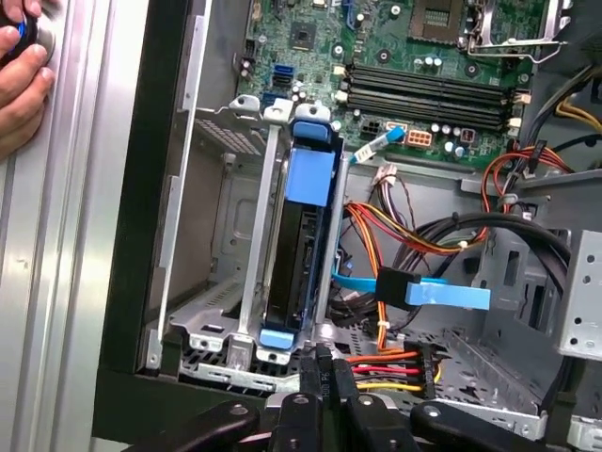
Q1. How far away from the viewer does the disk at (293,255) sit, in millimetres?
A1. About 192 millimetres.

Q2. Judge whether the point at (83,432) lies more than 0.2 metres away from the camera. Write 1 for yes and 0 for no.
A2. 1

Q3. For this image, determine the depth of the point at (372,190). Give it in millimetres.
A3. Maybe 325 millimetres.

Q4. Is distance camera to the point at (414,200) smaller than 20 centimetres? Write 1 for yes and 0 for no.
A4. 0

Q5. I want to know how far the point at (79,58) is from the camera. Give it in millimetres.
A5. 351 millimetres.

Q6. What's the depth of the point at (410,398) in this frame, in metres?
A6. Depth: 0.165 metres.

